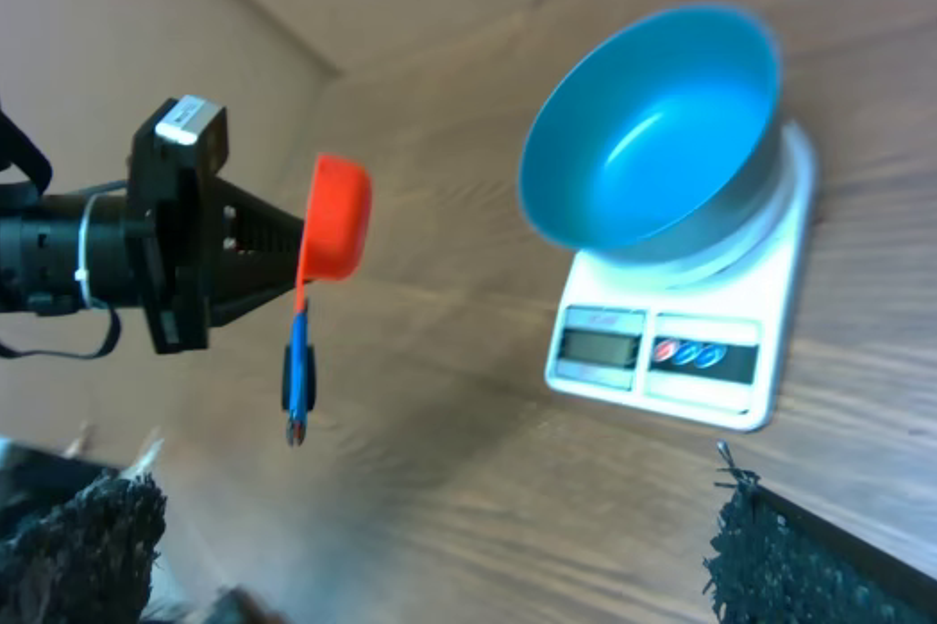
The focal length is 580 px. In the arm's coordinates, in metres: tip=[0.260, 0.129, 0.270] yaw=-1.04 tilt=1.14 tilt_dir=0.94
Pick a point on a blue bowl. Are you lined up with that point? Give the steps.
Blue bowl: at (655, 124)
Going straight down, the gripper lands at: (837, 609)
Error right in the image ≈ -0.013 m
Error up in the image ≈ 0.307 m
Image right, in the arm's axes = (cos(yaw), sin(yaw)) = (cos(-1.04), sin(-1.04)) = (0.506, -0.862)
Image up, in the arm's axes = (-sin(yaw), cos(yaw)) = (0.862, 0.506)
Move = error right × image right + error up × image up = -0.013 × (0.506, -0.862) + 0.307 × (0.862, 0.506) = (0.258, 0.167) m
New position = tip + move = (0.260, 0.129) + (0.258, 0.167) = (0.518, 0.296) m
Length of the move = √(0.258² + 0.167²) = 0.307 m
Lined up (within 0.02 m)? 0.307 ≥ 0.02, so no
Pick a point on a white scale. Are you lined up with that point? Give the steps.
White scale: at (671, 328)
Going straight down, the gripper lands at: (837, 609)
Error right in the image ≈ -0.043 m
Error up in the image ≈ 0.161 m
Image right, in the arm's axes = (cos(yaw), sin(yaw)) = (cos(-1.04), sin(-1.04)) = (0.506, -0.862)
Image up, in the arm's axes = (-sin(yaw), cos(yaw)) = (0.862, 0.506)
Move = error right × image right + error up × image up = -0.043 × (0.506, -0.862) + 0.161 × (0.862, 0.506) = (0.117, 0.119) m
New position = tip + move = (0.260, 0.129) + (0.117, 0.119) = (0.377, 0.248) m
Length of the move = √(0.117² + 0.119²) = 0.167 m
Lined up (within 0.02 m)? 0.167 ≥ 0.02, so no
